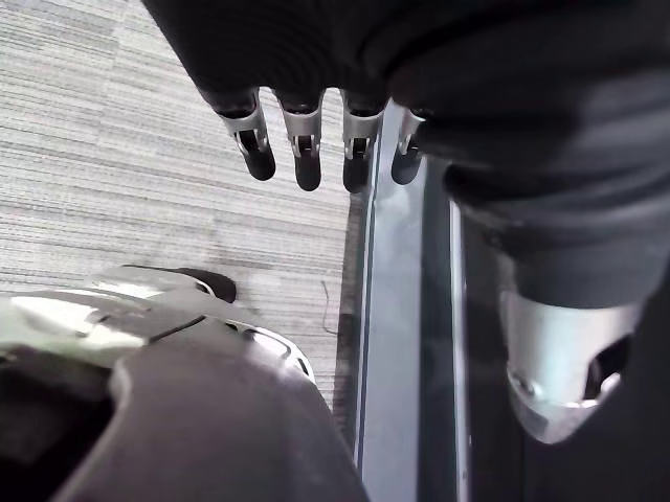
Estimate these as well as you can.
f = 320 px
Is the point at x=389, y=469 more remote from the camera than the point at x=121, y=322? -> yes
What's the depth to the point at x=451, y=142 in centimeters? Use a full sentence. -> The distance between the camera and the point at x=451, y=142 comes out to 6.5 cm.
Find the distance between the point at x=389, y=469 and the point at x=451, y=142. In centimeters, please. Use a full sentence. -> Between the point at x=389, y=469 and the point at x=451, y=142, the distance is 55.2 cm.
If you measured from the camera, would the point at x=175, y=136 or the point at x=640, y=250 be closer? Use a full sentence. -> In this photo, of the point at x=175, y=136 and the point at x=640, y=250, the one closer to the camera is the point at x=640, y=250.
